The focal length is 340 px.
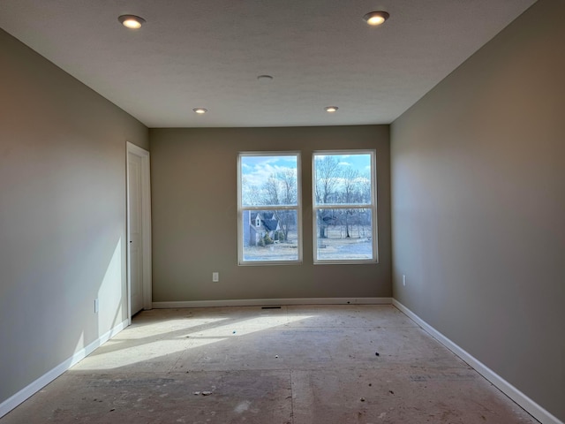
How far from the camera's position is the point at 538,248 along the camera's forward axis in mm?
2023

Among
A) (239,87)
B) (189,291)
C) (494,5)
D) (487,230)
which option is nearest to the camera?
(494,5)

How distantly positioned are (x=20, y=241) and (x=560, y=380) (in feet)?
11.3

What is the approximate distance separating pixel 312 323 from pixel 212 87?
8.93 ft

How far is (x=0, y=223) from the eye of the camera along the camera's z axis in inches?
84.6

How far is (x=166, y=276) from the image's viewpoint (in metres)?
4.65

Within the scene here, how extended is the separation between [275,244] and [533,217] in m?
3.16

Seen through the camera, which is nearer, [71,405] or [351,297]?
[71,405]

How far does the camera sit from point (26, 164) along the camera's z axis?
93.3 inches

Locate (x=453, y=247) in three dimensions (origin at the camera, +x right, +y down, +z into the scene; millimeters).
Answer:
(1520, 318, 3012)

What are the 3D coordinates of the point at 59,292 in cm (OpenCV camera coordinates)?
(-178, 64, 270)

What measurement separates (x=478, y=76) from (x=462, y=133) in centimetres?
46

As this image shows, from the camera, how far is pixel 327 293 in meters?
4.69

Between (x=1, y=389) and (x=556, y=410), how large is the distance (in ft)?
10.9

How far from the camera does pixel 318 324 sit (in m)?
3.82

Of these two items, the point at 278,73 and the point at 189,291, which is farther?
the point at 189,291

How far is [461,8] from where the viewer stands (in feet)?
6.58

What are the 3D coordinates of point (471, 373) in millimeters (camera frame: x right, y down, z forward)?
(1475, 1255, 2637)

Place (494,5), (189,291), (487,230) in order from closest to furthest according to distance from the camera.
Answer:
(494,5), (487,230), (189,291)

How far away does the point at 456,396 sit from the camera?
2.33 m

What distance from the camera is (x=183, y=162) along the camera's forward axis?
4.64m

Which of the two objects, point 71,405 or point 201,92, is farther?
point 201,92

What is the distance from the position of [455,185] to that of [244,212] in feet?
8.90
